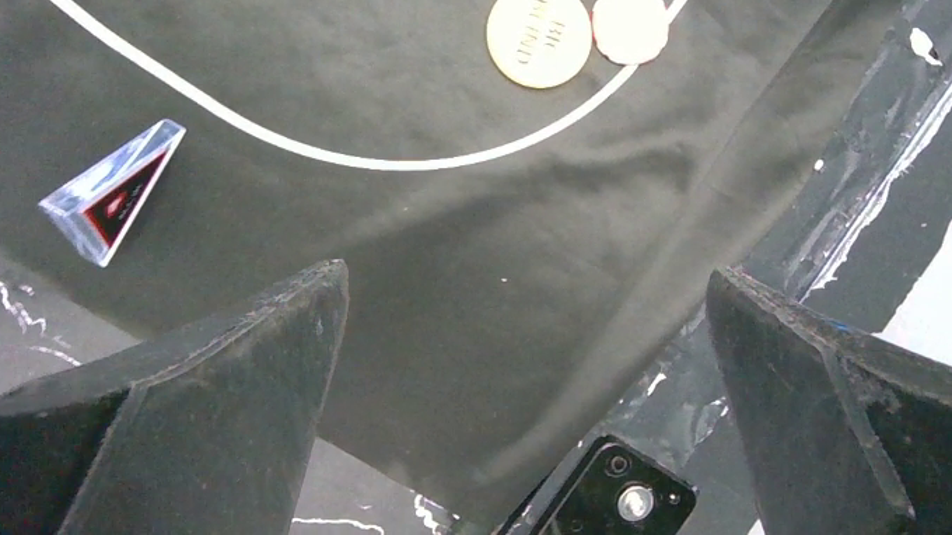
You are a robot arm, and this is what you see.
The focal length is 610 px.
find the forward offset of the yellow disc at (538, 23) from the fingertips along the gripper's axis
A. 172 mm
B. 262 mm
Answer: A
